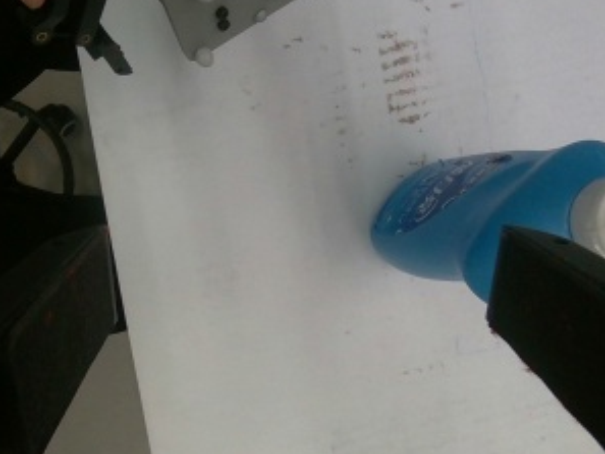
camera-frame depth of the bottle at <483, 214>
22.2 cm
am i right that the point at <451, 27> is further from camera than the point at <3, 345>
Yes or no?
yes
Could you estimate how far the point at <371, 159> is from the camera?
37.2 cm
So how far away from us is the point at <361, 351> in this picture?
38.2 cm
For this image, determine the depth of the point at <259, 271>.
36.7 cm
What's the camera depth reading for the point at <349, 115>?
36.8 cm
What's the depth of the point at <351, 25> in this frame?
36.2 cm
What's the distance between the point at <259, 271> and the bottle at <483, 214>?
19.5 cm
